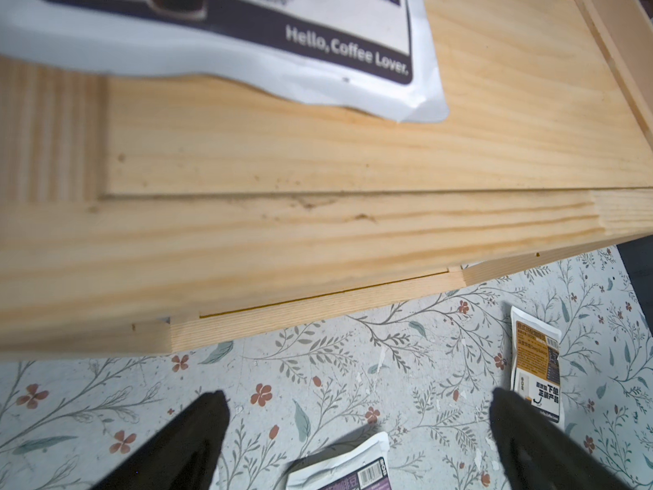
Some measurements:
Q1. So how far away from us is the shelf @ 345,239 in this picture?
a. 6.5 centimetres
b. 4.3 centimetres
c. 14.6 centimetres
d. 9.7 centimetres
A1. a

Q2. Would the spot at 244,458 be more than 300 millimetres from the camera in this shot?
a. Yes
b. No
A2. b

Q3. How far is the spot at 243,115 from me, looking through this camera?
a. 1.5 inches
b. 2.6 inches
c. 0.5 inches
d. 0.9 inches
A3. b

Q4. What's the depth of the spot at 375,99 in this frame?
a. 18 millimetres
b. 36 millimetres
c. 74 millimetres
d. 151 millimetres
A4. c

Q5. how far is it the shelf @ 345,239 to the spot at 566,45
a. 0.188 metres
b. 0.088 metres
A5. a

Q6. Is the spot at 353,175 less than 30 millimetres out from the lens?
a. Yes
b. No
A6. b

